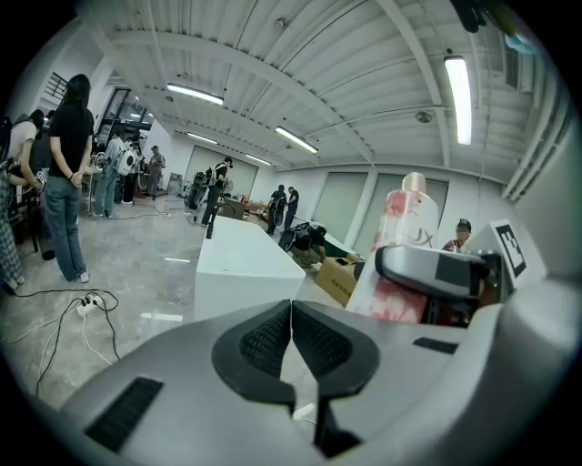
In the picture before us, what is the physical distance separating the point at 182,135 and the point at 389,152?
7.585 metres

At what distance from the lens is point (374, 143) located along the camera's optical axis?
2.475 m

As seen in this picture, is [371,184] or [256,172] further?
[256,172]

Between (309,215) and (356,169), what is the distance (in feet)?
6.853

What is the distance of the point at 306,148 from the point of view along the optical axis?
3970mm

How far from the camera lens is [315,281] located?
217.7 cm

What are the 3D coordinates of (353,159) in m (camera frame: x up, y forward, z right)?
(2.039, 3.378, 1.747)

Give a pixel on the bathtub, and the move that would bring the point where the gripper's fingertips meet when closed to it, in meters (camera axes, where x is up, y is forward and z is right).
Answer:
(241, 268), offset (-0.171, 0.696, -0.312)

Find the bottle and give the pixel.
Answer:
(406,217)

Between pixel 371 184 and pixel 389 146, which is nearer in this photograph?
pixel 389 146

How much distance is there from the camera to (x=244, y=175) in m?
5.713

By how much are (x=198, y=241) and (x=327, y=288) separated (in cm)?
228.5

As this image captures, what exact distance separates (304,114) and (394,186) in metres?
2.623

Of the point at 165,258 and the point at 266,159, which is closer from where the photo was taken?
the point at 165,258

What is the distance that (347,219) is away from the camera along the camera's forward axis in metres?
3.604

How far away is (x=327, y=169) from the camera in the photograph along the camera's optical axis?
4.391 m

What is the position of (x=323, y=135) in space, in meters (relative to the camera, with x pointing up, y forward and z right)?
(2.415, 2.933, 0.806)

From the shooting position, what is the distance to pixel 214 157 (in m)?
5.123

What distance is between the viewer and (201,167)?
5.074 m
